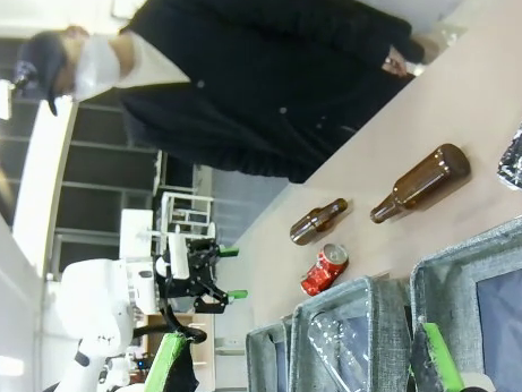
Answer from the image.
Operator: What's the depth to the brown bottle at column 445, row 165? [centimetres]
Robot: Roughly 50.0 cm from the viewpoint.
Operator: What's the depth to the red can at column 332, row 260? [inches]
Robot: I'd say 30.9 in.
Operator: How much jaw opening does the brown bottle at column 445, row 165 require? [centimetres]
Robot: About 4.4 cm, judging by the image.
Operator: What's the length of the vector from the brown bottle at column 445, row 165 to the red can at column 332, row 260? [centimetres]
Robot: Just about 33.6 cm.
